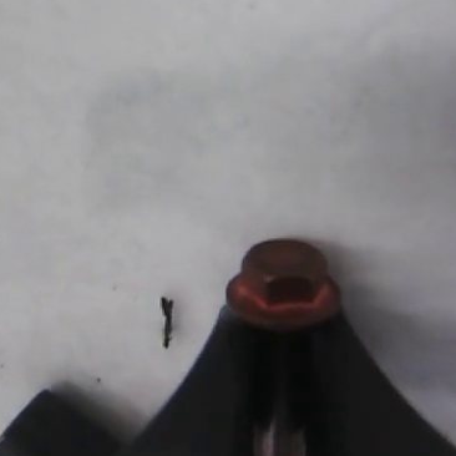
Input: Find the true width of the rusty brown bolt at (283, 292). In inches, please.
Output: It measures about 0.8 inches.
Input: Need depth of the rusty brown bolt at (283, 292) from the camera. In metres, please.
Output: Around 0.102 metres.
